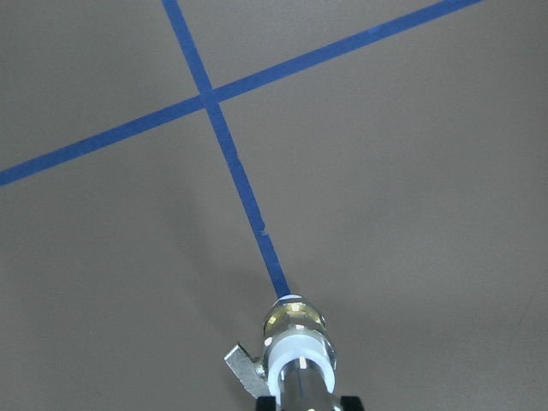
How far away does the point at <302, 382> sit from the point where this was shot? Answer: 17.5 cm
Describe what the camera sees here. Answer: A plain grey surface is marked with two blue lines that cross each other. Near the bottom edge is a shiny, rounded metal object with a small flat piece sticking out to its left. A pale, curved part and dark tips, probably the gripper, show in front of it.
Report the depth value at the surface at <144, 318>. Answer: 28.8 cm
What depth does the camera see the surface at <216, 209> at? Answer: 28.5 cm
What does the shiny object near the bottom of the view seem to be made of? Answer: Metal
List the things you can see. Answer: Grey surface, crossing blue lines, shiny metal fitting, part of a gripper
